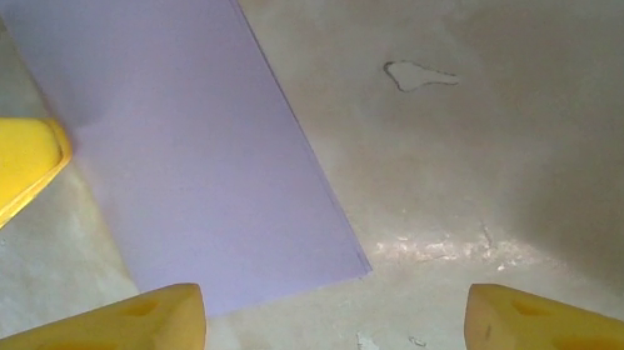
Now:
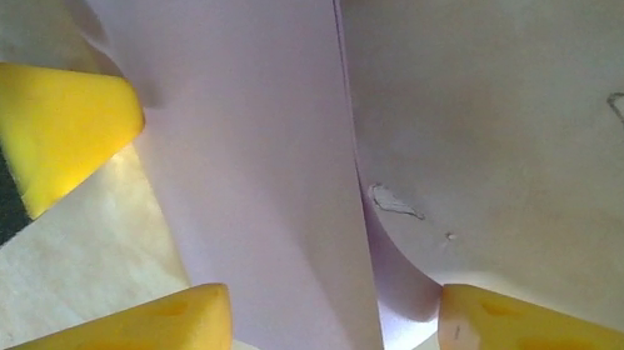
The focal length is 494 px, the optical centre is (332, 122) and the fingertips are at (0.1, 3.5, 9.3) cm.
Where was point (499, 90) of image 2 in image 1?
[319, 74]
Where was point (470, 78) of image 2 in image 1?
[300, 68]
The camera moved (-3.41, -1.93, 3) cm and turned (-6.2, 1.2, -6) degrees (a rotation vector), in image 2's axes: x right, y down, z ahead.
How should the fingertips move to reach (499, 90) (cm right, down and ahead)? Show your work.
Match in image 1: (319, 74)
Lens distortion: small
With the camera's turn undone = (319, 74) rotated by (6.2, -1.2, 6) degrees = (316, 18)
Disparity in x = 316 − 499 = -183 px
Pixels from centre = 316 − 332 = -16 px
Depth = (focal length × move right − pixels from centre × move ahead) / disparity = (494 × (-3.41) − (-16) × 3) / (-183) = (-1684.54 − (-48)) / (-183) = -1636.54 / (-183) = 8.9 cm
Right of the camera = (x − centre x) × depth / focal length = (499 − 332) × 8.9 / 494 = 3.0 cm
Down from the camera = (y − centre y) × depth / focal length = (90 − 122) × 8.9 / 494 = -0.6 cm
Offset = (right, down, depth) − fingertips = (3.0, -0.6, 8.9) − (0.1, 3.5, 9.3) = (2.9, -4.1, -0.4) cm
If I closed now, would that point be between the fingertips? no
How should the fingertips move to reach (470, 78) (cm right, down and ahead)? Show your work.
Match in image 1: (300, 68)
Lens distortion: small
With the camera's turn undone = (300, 68) rotated by (6.2, -1.2, 6) degrees = (298, 9)
Disparity in x = 298 − 470 = -172 px
Pixels from centre = 298 − 332 = -34 px
Depth = (focal length × move right − pixels from centre × move ahead) / disparity = (494 × (-3.41) − (-34) × 3) / (-172) = (-1684.54 − (-102)) / (-172) = -1582.54 / (-172) = 9.2 cm
Right of the camera = (x − centre x) × depth / focal length = (470 − 332) × 9.2 / 494 = 2.6 cm
Down from the camera = (y − centre y) × depth / focal length = (78 − 122) × 9.2 / 494 = -0.8 cm
Offset = (right, down, depth) − fingertips = (2.6, -0.8, 9.2) − (0.1, 3.5, 9.3) = (2.5, -4.3, -0.1) cm
If I closed now, would that point be between the fingertips? no
